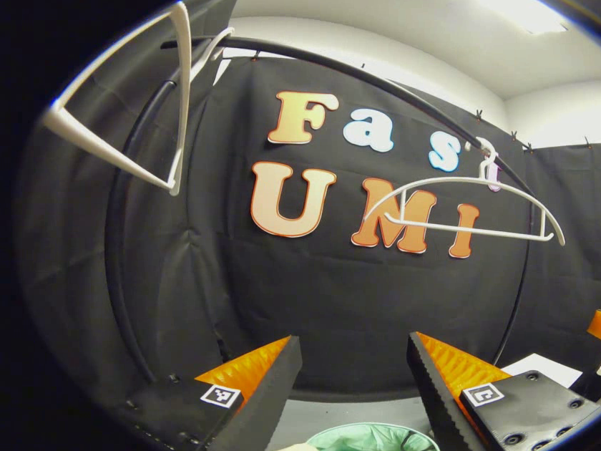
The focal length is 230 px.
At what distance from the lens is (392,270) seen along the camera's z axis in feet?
2.906

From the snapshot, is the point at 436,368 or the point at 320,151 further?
the point at 320,151

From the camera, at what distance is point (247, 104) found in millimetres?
858

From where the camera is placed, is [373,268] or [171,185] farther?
[373,268]

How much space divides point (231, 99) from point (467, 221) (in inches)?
50.02

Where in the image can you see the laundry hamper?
(390,443)

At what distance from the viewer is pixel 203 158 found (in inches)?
33.06

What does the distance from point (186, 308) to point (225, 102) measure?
3.172ft

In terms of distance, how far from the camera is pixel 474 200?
2.813 ft

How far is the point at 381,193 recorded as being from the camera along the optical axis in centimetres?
87.6

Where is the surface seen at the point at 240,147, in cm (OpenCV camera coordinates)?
(-26.4, -35.8, 87.9)

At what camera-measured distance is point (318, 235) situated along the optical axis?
2.951 ft

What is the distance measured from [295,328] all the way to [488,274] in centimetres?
96.7

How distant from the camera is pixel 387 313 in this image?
883mm

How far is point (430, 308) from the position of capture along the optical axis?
857 millimetres

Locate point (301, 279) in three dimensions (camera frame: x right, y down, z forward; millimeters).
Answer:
(-1, 246, 902)

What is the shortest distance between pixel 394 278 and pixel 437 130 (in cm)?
83.6
